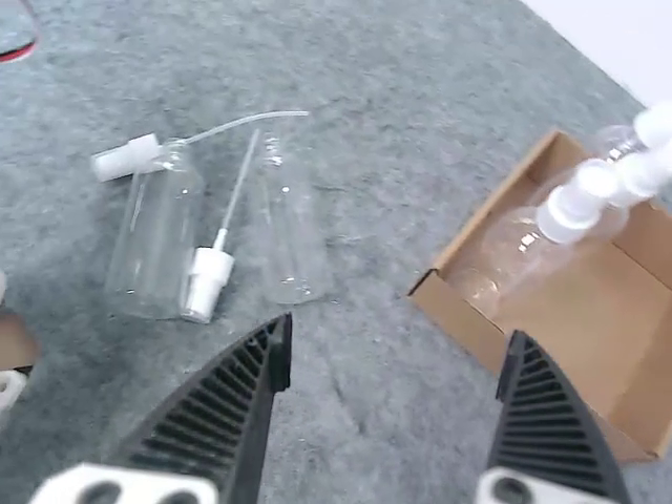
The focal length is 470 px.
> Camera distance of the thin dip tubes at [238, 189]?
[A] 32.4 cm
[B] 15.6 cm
A
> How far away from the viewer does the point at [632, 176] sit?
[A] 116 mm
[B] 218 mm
B
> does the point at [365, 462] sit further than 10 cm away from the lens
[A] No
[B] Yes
B
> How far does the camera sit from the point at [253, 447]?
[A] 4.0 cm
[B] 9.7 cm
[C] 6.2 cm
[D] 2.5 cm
B
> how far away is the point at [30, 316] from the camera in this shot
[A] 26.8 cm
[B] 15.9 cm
A
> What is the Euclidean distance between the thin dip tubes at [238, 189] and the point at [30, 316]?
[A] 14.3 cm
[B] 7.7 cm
A
